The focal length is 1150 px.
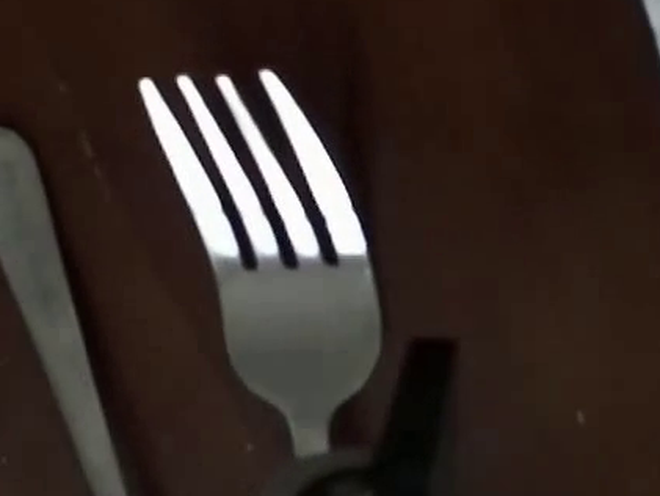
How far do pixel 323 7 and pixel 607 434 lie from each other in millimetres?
87

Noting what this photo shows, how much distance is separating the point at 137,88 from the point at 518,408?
0.083m

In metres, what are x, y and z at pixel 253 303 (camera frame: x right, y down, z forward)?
(-0.012, 0.009, 0.202)

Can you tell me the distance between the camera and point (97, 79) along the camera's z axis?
19.7 centimetres

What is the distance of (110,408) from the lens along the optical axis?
0.223 meters

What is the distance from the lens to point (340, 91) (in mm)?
185

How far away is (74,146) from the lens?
0.203 metres

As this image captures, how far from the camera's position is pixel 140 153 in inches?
7.86

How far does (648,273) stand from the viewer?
182mm

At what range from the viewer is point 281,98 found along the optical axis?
0.617ft

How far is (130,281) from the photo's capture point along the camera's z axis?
21.1cm

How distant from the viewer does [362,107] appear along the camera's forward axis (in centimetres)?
18.5

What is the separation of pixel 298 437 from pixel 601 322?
5.8 cm

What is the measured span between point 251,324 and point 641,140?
74 millimetres

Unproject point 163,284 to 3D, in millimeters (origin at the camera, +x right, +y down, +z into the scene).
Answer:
(-28, 6, 209)

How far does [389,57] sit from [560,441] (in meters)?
0.074

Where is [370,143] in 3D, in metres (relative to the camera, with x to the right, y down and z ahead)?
(0.007, -0.017, 0.187)
